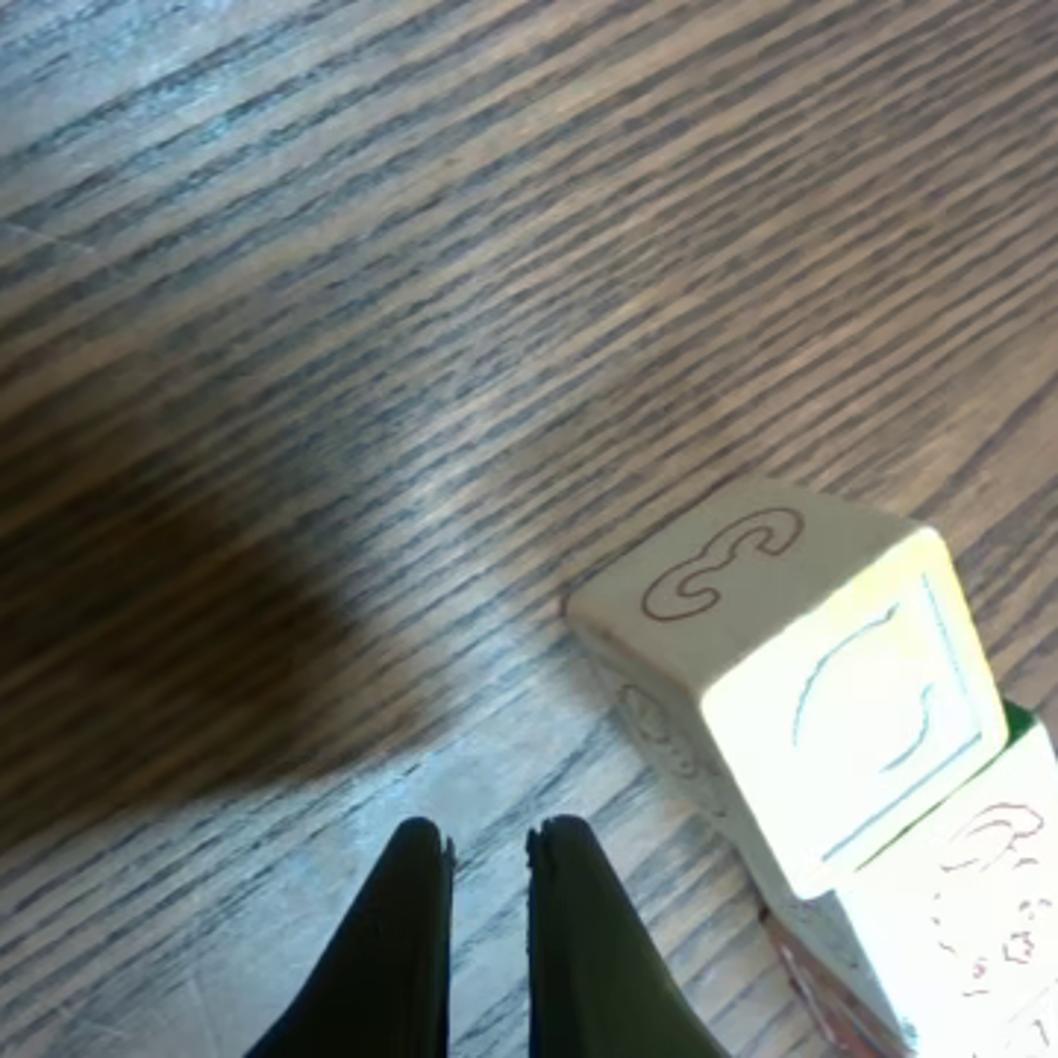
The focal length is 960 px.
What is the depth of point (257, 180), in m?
0.091
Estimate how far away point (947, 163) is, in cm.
11.8
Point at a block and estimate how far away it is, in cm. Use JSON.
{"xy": [774, 627], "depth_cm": 8.8}
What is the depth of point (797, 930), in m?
0.121
